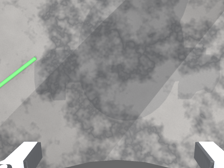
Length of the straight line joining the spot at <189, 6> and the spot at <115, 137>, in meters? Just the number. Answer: 0.148
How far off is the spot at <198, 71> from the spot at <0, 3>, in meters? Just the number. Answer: 0.209
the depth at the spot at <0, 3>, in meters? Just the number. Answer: 0.188
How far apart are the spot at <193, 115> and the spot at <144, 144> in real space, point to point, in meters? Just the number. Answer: 0.054
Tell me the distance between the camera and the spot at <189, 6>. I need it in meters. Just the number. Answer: 0.183
